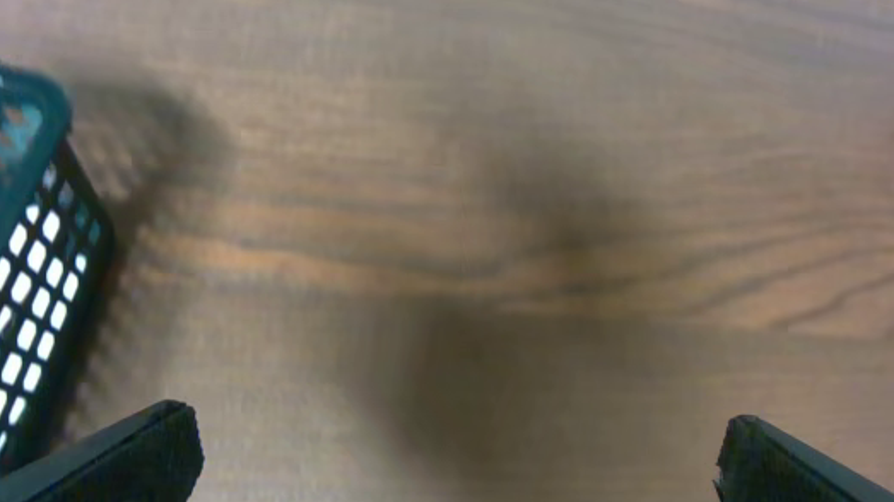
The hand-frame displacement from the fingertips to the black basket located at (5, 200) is 5.5 in to the left, 0.6 in up and 3.5 in forward.
